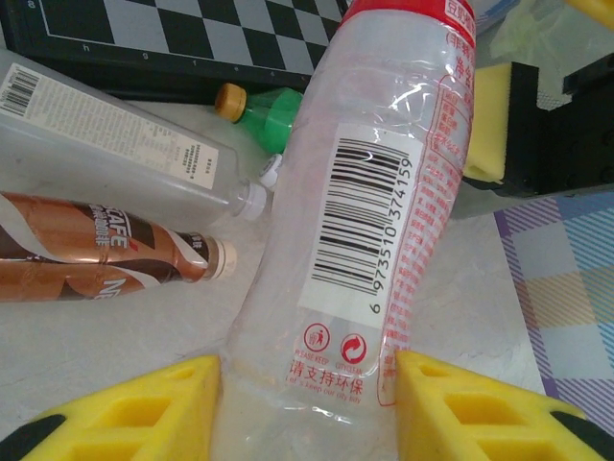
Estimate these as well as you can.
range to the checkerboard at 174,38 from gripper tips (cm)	29.5
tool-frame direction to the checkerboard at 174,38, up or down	up
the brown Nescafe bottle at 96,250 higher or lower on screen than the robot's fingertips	higher
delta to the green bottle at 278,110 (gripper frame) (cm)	left: 2.0; up: 2.3; forward: 27.5
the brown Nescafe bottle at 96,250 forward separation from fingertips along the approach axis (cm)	11.2
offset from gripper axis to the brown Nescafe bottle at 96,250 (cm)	left: 11.3; down: 2.7
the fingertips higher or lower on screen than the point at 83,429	higher
